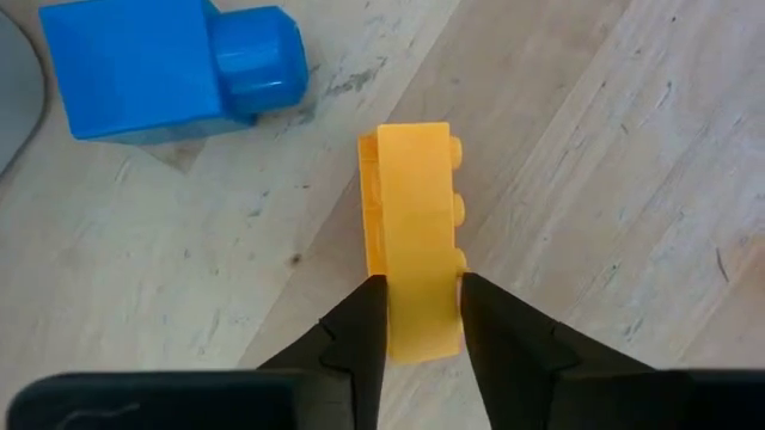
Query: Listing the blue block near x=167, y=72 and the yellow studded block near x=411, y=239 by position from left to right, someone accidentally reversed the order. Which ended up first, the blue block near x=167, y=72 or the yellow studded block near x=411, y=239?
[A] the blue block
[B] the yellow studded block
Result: [B]
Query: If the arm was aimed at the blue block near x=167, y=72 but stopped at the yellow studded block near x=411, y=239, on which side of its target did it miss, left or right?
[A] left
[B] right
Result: [B]
